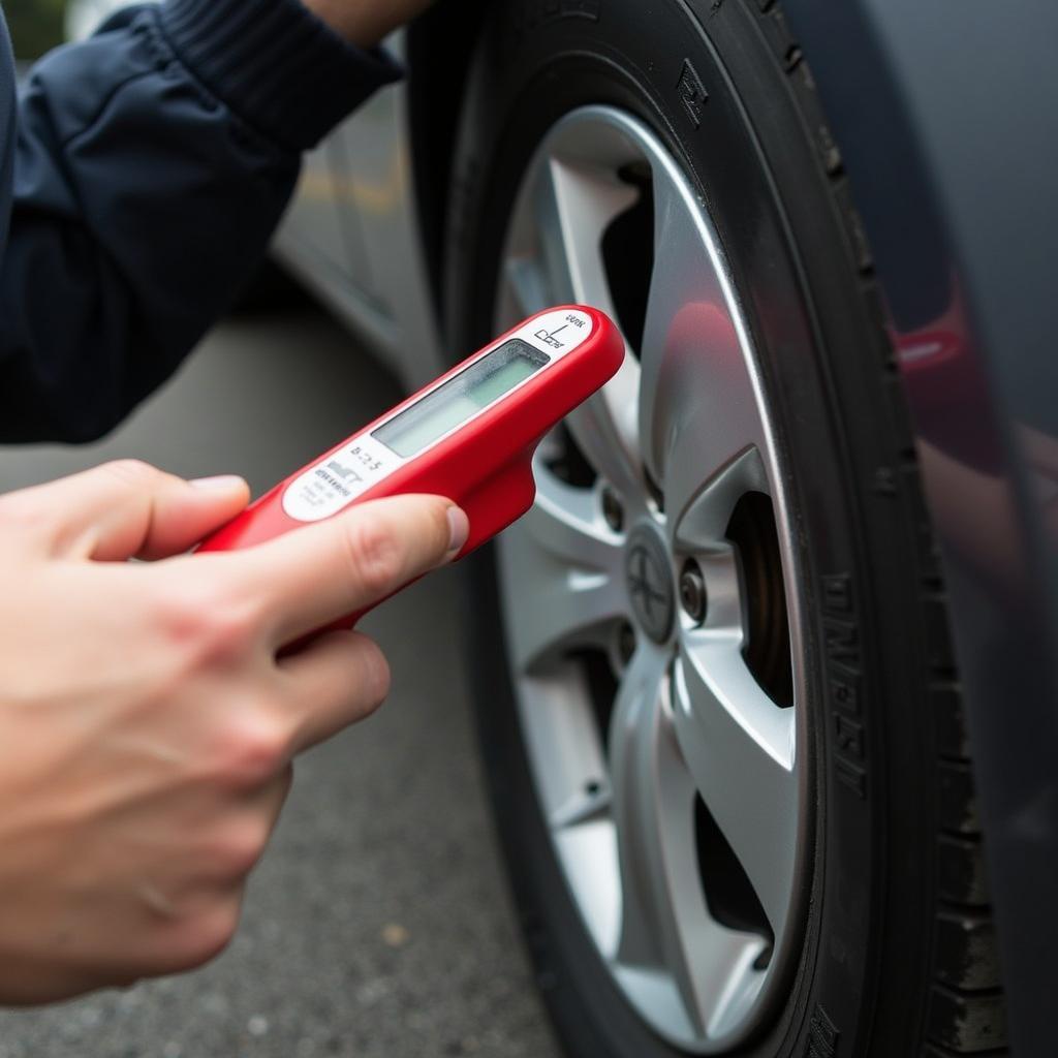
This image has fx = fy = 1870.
- Which of the wheel center cap located at [650, 582] and the wheel hub located at [648, 633] is the physically bigger object?
- The wheel hub.
- How far from the camera would you say the wheel spoke located at [663, 858] is, in inches?
- 31.7 inches.
- Check the length of the wheel spoke located at [663, 858]. In inches, please.
- 6.5 inches.
- Distance of the wheel hub located at [648, 633] relative to the wheel center cap located at [650, 582], in inches?
- 1.2 inches.
